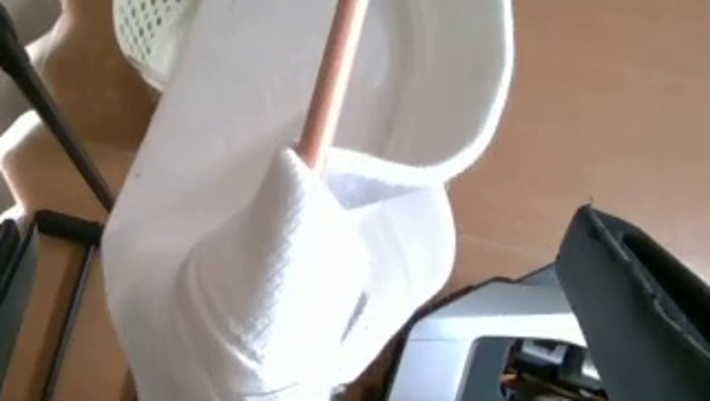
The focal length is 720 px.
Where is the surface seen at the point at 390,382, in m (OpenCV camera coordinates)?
(0.052, 0.271, 1.068)

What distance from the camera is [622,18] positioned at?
1.541 metres

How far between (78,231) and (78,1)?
1.591 feet

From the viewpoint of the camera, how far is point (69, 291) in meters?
1.247

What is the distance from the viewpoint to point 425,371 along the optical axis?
41.97 inches

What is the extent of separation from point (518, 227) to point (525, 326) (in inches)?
13.77

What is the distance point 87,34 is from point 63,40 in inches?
1.97

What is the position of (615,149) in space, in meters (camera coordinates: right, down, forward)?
(0.487, -0.091, 1.456)

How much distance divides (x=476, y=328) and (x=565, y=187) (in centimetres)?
46.1

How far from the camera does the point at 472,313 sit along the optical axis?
3.564 ft

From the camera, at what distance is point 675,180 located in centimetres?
144.1

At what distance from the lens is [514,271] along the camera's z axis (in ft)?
4.502

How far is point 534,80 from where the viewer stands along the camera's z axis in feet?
4.903

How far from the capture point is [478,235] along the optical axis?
4.581ft

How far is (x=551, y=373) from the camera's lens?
3.715 feet

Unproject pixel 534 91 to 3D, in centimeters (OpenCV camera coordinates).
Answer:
(34.2, -20.7, 148.8)

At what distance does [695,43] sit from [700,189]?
11.86 inches
